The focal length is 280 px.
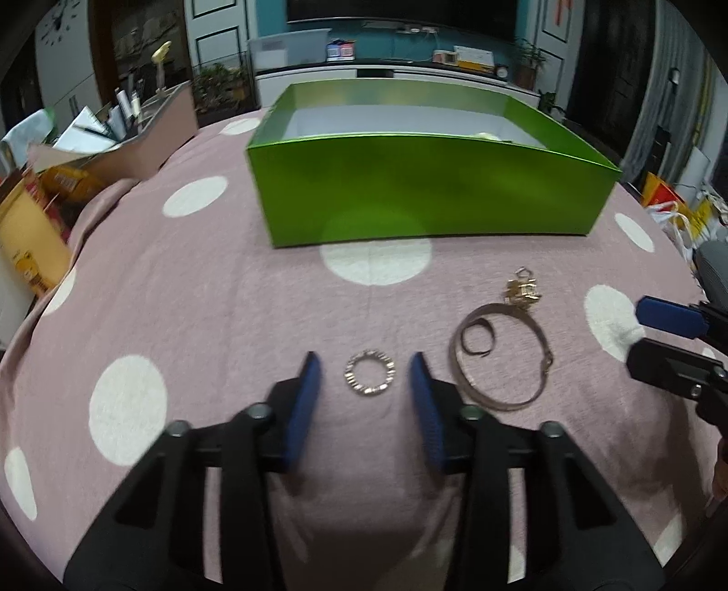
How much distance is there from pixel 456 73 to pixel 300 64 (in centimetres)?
99.6

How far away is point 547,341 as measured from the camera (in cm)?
13.4

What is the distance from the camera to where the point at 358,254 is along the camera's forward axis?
0.577 feet

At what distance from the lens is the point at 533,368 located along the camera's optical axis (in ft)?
0.413

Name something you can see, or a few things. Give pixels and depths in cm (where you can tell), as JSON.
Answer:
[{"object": "gold clip", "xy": [523, 289], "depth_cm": 13.9}, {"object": "metal bangle", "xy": [505, 403]}, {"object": "sparkly ring", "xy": [367, 392]}, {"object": "small dark ring", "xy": [464, 341]}]

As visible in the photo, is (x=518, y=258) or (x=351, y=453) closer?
(x=351, y=453)

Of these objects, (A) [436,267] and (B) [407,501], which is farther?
(A) [436,267]

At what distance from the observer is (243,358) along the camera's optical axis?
0.428 ft

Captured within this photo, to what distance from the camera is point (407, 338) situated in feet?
0.457

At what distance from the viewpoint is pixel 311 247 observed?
180mm

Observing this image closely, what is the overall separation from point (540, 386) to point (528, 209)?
0.122m

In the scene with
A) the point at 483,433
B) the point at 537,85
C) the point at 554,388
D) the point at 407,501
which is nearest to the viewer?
the point at 483,433

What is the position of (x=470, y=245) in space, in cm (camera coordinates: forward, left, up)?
(18.3, -7.4, 3.0)

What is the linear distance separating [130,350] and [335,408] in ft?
0.444

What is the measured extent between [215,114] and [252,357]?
169.2 cm

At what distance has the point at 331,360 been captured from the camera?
131 mm

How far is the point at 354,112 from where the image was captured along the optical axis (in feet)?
0.930

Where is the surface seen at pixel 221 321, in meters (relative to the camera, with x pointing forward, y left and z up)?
(0.144, 0.081, -0.019)
